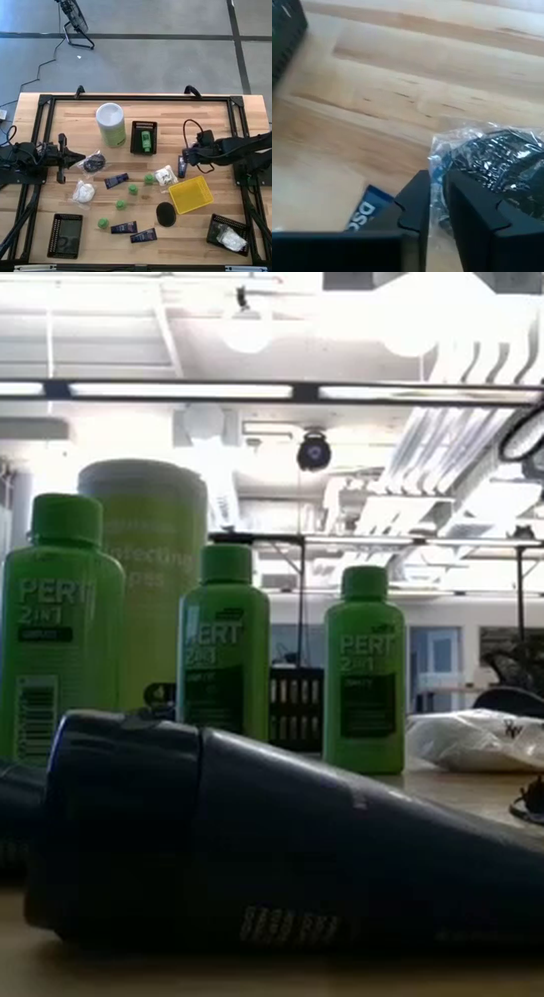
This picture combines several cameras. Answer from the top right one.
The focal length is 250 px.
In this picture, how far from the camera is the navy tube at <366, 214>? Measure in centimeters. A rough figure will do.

18

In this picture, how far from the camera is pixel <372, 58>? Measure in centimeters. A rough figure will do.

23

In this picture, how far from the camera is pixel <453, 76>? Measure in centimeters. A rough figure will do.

21

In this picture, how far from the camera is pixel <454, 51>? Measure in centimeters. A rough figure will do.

22

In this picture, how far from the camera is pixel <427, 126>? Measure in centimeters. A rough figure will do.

20

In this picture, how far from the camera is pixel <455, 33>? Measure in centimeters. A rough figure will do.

22

